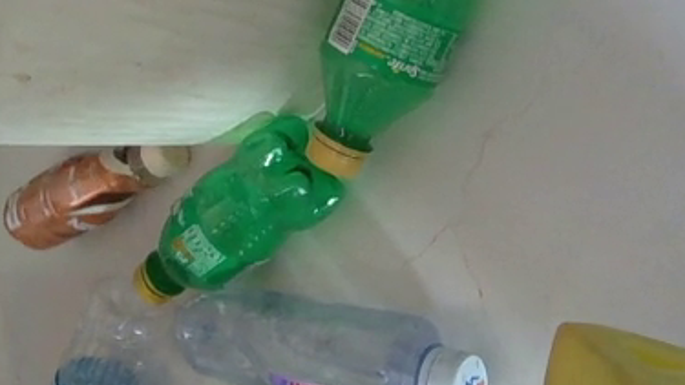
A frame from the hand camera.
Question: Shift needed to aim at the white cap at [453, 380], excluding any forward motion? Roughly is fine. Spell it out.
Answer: right: eight centimetres / down: seventeen centimetres

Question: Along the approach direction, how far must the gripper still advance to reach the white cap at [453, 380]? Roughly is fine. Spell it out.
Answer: fifteen centimetres

